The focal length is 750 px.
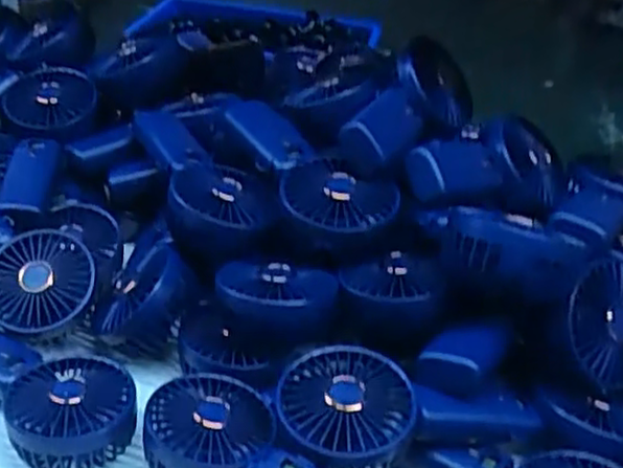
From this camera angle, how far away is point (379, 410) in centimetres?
47.2

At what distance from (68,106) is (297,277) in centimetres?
33.4

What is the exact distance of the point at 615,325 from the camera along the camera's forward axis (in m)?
0.54

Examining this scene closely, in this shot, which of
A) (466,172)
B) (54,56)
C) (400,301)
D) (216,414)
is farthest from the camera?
(54,56)

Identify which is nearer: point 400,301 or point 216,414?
point 216,414

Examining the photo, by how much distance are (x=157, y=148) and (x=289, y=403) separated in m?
0.27

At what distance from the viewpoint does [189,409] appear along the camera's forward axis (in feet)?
1.59

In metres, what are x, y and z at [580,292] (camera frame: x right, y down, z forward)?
(0.176, 0.041, 0.527)

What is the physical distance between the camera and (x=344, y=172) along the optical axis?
0.58 m

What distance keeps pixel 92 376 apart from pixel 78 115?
322 millimetres

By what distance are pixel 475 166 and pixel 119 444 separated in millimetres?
341

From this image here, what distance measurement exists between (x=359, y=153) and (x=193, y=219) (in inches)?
5.30

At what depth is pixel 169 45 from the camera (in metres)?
0.73

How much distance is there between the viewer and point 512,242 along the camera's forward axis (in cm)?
49.1

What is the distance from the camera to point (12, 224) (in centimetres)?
59.5

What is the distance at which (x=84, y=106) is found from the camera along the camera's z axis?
2.411 feet

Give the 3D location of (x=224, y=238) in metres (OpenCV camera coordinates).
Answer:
(-0.067, 0.004, 0.570)

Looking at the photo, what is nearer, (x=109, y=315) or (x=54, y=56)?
(x=109, y=315)

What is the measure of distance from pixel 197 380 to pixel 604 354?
10.96 inches

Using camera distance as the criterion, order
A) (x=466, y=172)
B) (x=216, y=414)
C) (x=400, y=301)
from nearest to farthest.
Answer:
(x=216, y=414) < (x=400, y=301) < (x=466, y=172)

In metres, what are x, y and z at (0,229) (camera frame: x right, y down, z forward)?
(-0.251, -0.004, 0.583)

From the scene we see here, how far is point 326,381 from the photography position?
0.48m

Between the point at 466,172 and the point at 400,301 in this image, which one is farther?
the point at 466,172
